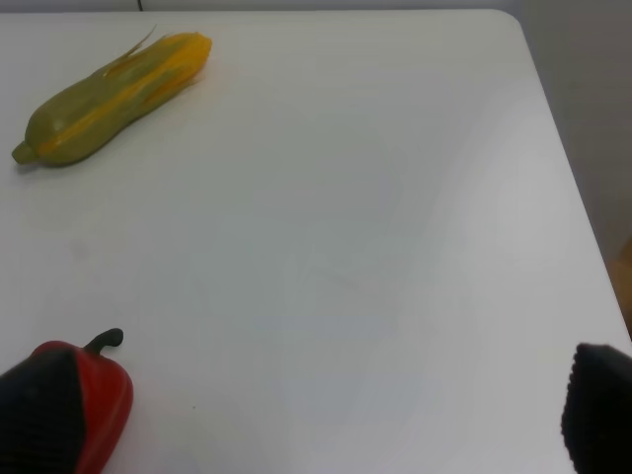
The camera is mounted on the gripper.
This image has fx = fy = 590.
The surface at (268, 225) has a depth from the camera of 43.0 centimetres.
The picture puts the surface at (188, 56) at a depth of 49.6 centimetres.
In camera coordinates, the surface at (16, 197) has a depth of 45.6 centimetres.
